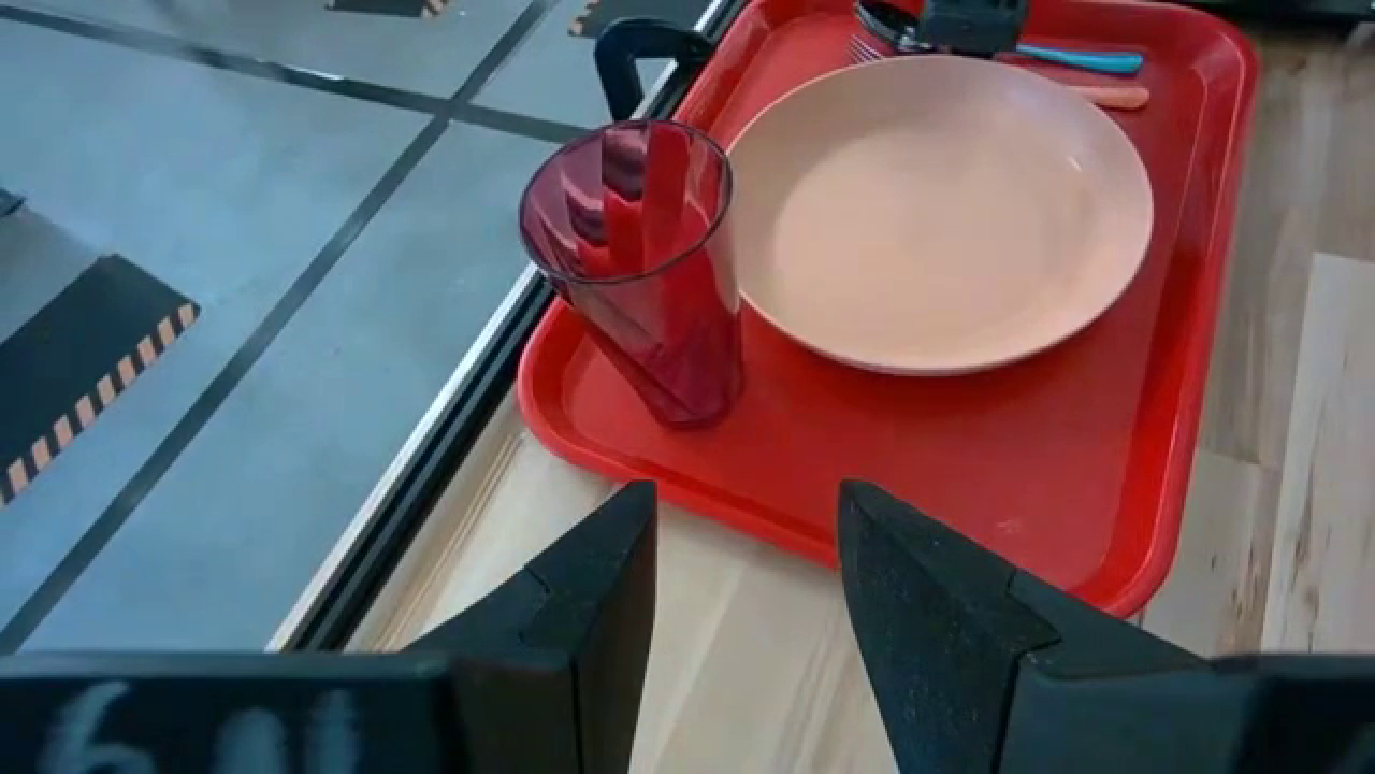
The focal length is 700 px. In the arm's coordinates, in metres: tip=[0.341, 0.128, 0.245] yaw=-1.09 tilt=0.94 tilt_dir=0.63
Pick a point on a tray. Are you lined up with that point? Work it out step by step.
Tray: pixel (1038, 450)
Where the gripper would land, going straight down: (825, 729)
Gap right in the image ≈ 0.123 m
Gap up in the image ≈ 0.128 m
Image right, in the arm's axes = (cos(yaw), sin(yaw)) = (cos(-1.09), sin(-1.09)) = (0.462, -0.887)
Image up, in the arm's axes = (-sin(yaw), cos(yaw)) = (0.887, 0.462)
Move = gap right * image right + gap up * image up = 0.123 * (0.462, -0.887) + 0.128 * (0.887, 0.462) = (0.170, -0.050) m
Goal = tip + move = (0.341, 0.128) + (0.170, -0.050) = (0.511, 0.078) m
Length of the move = sqrt(0.170^2 + (-0.050)^2) = 0.177 m
Lined up (within 0.02 m)? 0.177 >= 0.02, so no
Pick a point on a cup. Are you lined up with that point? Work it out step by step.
Cup: pixel (628, 194)
Where the gripper would land, going straight down: (825, 729)
Gap right in the image ≈ -0.063 m
Gap up in the image ≈ 0.211 m
Image right, in the arm's axes = (cos(yaw), sin(yaw)) = (cos(-1.09), sin(-1.09)) = (0.462, -0.887)
Image up, in the arm's axes = (-sin(yaw), cos(yaw)) = (0.887, 0.462)
Move = gap right * image right + gap up * image up = -0.063 * (0.462, -0.887) + 0.211 * (0.887, 0.462) = (0.158, 0.153) m
Goal = tip + move = (0.341, 0.128) + (0.158, 0.153) = (0.499, 0.281) m
Length of the move = sqrt(0.158^2 + 0.153^2) = 0.220 m
Lined up (within 0.02 m)? 0.220 >= 0.02, so no
